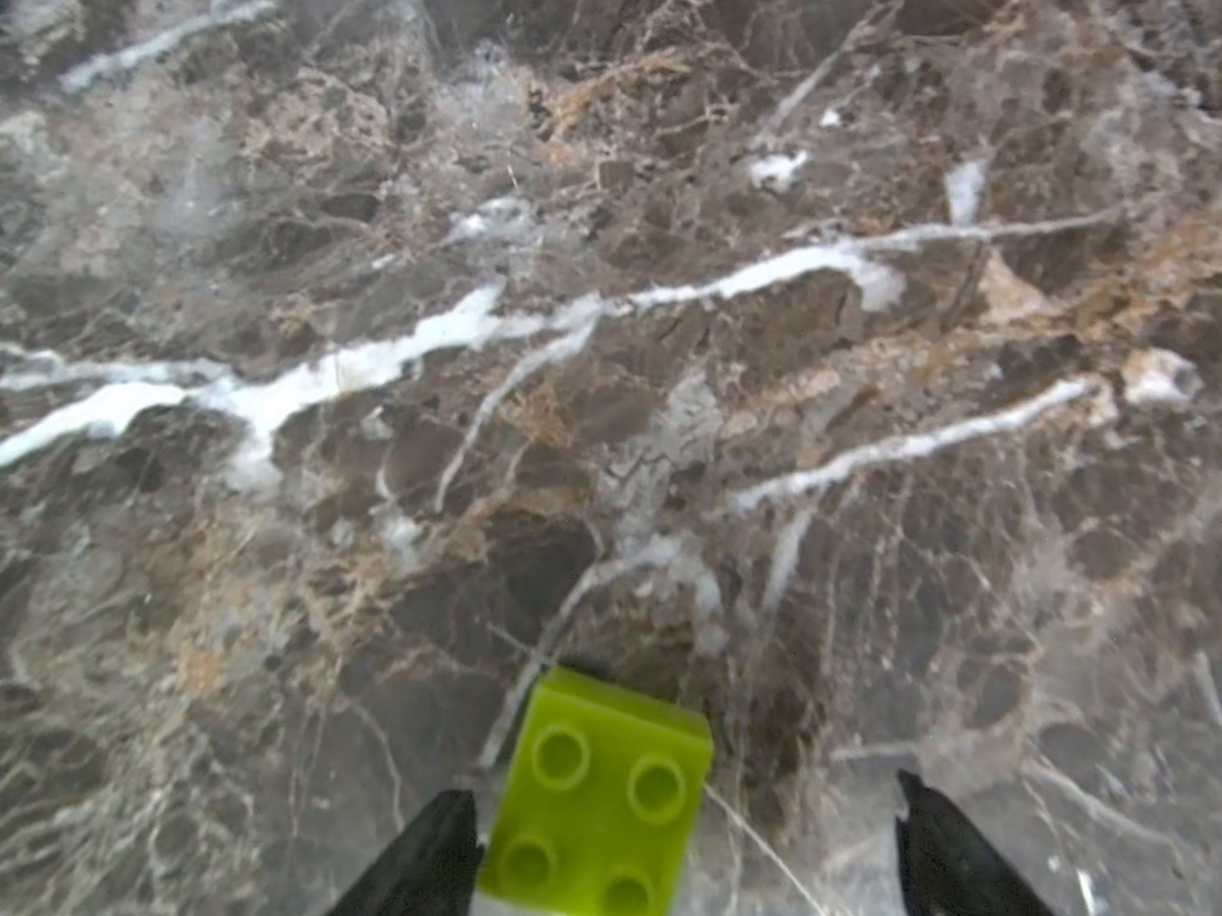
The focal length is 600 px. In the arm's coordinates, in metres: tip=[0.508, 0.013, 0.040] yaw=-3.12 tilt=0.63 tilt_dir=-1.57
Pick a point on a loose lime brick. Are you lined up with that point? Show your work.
Loose lime brick: pixel (599, 833)
Where the gripper would land if lowered vertically: (685, 808)
Error right in the image ≈ -0.014 m
Error up in the image ≈ -0.004 m
Image right, in the arm's axes = (cos(yaw), sin(yaw)) = (cos(-3.12), sin(-3.12)) = (-1.000, -0.022)
Image up, in the arm's axes = (-sin(yaw), cos(yaw)) = (0.022, -1.000)
Move = error right × image right + error up × image up = -0.014 × (-1.000, -0.022) + (-0.004) × (0.022, -1.000) = (0.014, 0.004) m
Target = tip + move = (0.508, 0.013) + (0.014, 0.004) = (0.522, 0.017) m
Distance to move = √(0.014² + 0.004²) = 0.015 m
Lined up (within 0.02 m)? 0.015 < 0.02, so yes
